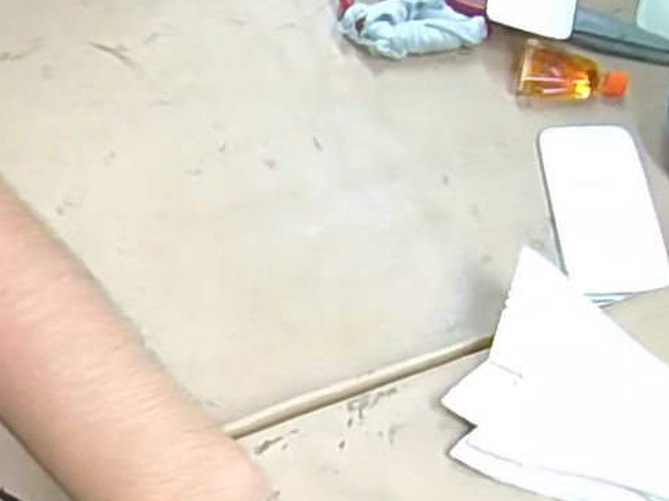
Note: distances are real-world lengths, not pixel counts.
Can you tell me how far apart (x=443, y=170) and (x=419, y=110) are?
43 mm

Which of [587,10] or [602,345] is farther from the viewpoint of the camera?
[587,10]

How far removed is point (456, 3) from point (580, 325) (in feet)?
0.754

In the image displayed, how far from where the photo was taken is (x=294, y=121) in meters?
0.464

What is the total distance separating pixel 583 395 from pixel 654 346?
4.3cm

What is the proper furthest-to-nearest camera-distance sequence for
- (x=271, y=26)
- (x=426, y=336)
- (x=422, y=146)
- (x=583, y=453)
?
(x=271, y=26), (x=422, y=146), (x=426, y=336), (x=583, y=453)

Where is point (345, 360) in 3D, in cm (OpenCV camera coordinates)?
(0.5, 5.5, 39.9)

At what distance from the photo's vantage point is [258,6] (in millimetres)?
513

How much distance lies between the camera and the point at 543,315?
36.2 centimetres

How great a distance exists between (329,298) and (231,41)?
18.8cm

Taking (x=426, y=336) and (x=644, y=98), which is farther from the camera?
(x=644, y=98)

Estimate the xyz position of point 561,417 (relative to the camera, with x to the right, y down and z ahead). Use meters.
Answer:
(0.096, 0.071, 0.341)

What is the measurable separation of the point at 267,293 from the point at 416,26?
0.189 metres

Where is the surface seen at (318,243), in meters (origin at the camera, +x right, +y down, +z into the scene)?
(-0.009, -0.004, 0.428)

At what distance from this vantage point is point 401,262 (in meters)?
0.422

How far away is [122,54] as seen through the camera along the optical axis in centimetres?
49.3

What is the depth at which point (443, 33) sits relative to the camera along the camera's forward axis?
1.591 ft

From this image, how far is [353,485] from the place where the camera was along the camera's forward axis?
1.098ft

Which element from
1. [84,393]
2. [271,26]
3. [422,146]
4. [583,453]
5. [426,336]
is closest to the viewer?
[84,393]

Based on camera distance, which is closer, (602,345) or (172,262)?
(602,345)

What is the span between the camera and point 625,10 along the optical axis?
0.507m

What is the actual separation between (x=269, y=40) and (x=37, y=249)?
0.861 ft

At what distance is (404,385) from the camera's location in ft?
1.174
